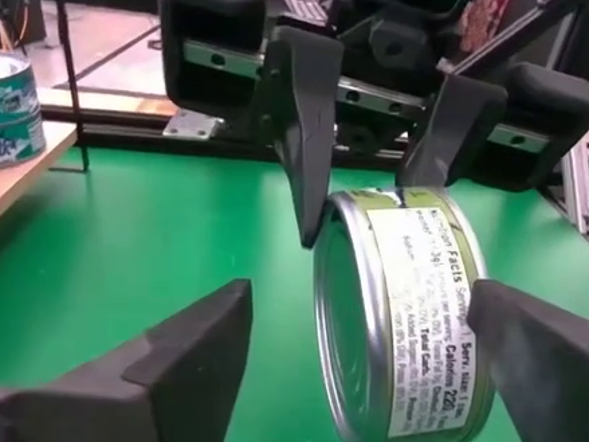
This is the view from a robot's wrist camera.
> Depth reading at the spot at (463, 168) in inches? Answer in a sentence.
Its depth is about 7.1 in.
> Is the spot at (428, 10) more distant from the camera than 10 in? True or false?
False.
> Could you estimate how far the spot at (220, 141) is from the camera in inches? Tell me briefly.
Looks like 19.0 in.
